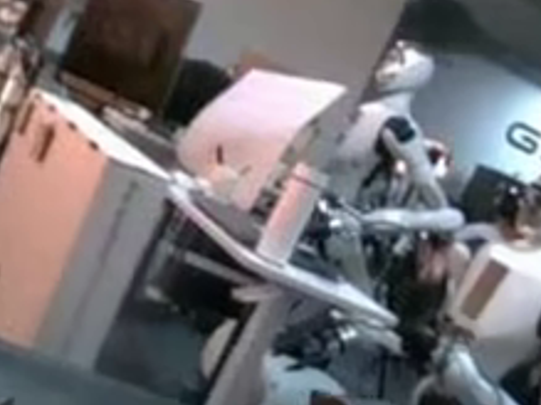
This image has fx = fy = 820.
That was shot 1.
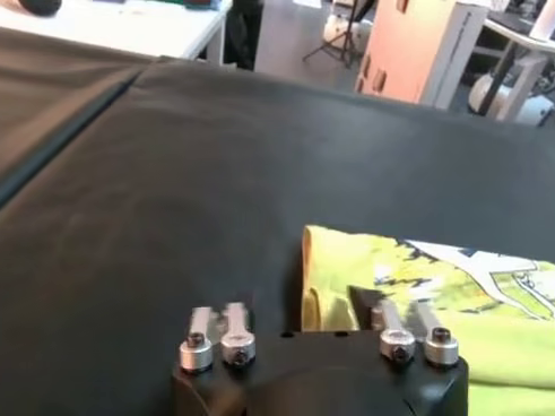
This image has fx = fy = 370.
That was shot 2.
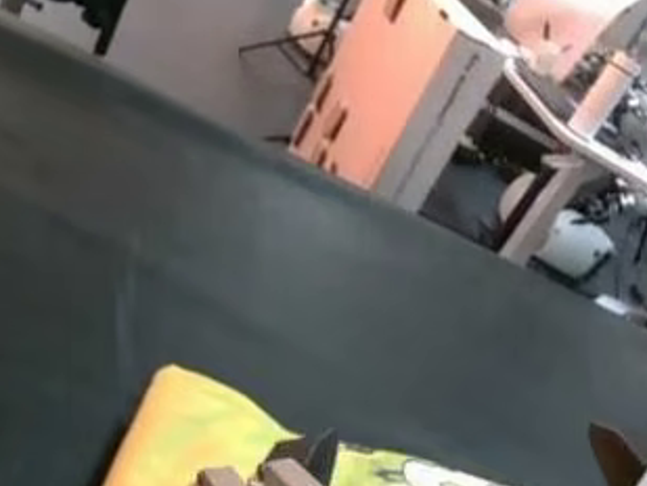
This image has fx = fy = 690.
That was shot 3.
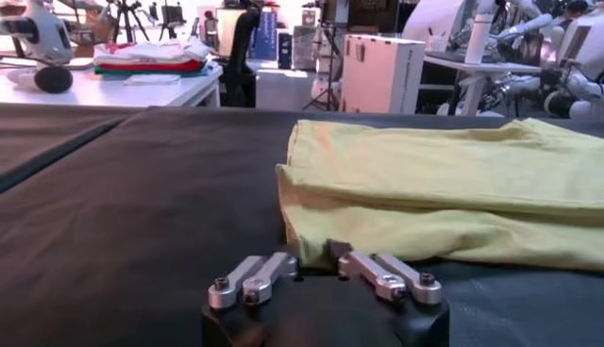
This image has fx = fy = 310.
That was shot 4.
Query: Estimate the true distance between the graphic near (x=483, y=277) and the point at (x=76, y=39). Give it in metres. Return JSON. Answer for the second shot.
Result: {"estimate_m": 0.66}
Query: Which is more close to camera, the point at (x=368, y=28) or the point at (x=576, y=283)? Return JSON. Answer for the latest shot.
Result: {"estimate": "point at (x=576, y=283)"}
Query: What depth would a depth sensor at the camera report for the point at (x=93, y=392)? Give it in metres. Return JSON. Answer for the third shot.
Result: {"estimate_m": 0.33}
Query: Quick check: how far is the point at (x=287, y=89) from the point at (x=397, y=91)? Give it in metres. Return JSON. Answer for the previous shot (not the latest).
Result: {"estimate_m": 2.01}
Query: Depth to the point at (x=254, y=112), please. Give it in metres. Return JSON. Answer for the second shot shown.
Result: {"estimate_m": 0.48}
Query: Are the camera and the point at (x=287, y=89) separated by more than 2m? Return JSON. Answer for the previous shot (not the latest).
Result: {"estimate": true}
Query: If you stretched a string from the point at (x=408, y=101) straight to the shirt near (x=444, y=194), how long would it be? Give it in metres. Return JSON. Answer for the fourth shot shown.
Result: {"estimate_m": 1.02}
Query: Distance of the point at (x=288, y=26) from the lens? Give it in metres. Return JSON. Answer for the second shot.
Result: {"estimate_m": 3.99}
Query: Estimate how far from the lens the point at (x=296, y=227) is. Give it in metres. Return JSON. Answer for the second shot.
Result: {"estimate_m": 0.33}
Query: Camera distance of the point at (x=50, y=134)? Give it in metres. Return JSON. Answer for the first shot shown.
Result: {"estimate_m": 1.53}
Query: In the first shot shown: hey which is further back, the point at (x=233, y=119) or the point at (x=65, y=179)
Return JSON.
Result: {"estimate": "point at (x=233, y=119)"}
